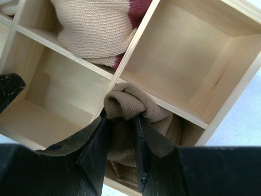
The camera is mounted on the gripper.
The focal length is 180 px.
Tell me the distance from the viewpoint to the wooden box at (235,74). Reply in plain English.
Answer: 12.5 cm.
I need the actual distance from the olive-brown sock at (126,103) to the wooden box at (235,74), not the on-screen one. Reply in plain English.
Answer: My estimate is 7.8 cm.
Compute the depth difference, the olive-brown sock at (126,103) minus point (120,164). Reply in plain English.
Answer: Something like -2.9 cm.
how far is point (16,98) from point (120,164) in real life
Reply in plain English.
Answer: My estimate is 11.1 cm.
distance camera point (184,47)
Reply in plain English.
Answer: The depth is 15.6 cm.
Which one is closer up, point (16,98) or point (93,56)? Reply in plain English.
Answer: Point (93,56) is nearer the lens.
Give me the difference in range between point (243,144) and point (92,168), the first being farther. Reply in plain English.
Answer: 9.7 cm farther.
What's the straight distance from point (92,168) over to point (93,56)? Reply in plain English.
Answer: Straight line: 6.5 cm.
